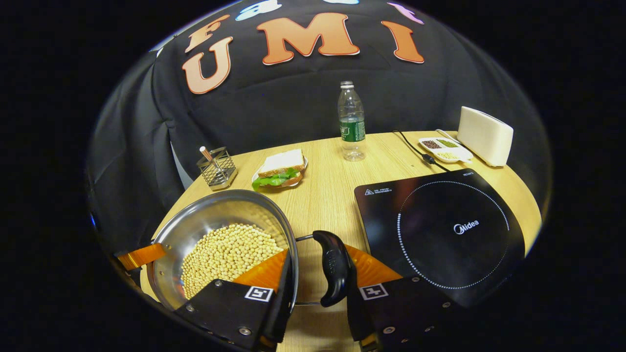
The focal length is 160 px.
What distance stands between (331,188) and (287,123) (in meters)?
0.42

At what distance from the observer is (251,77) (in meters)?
0.45

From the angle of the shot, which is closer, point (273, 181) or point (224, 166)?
point (273, 181)

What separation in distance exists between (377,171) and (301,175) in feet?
0.59

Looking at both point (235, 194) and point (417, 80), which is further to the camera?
point (417, 80)

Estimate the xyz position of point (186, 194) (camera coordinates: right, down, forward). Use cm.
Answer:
(-47.5, 6.1, 43.3)

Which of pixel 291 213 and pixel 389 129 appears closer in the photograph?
pixel 291 213

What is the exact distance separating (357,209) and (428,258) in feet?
0.41

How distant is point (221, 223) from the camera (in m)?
0.23

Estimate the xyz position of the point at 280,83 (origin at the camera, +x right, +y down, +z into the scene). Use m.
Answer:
(-0.130, -0.424, 0.491)

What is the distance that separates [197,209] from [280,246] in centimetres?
17.1

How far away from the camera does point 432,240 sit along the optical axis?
5.08 inches

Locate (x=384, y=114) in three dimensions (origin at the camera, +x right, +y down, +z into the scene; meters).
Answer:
(0.288, -0.307, 0.547)

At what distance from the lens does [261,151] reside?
0.60 meters

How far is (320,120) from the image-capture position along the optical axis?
59.5cm

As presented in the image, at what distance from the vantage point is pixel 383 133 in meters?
0.54

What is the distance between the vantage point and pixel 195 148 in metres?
0.62

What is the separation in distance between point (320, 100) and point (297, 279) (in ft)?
2.06

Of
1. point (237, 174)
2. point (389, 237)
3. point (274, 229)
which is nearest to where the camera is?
point (389, 237)

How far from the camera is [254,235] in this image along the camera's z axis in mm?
209

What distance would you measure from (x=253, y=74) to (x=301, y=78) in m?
0.20

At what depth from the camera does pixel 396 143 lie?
449mm

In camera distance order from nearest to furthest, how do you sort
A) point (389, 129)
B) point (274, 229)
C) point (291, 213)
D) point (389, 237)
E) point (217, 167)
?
point (389, 237) < point (274, 229) < point (291, 213) < point (217, 167) < point (389, 129)
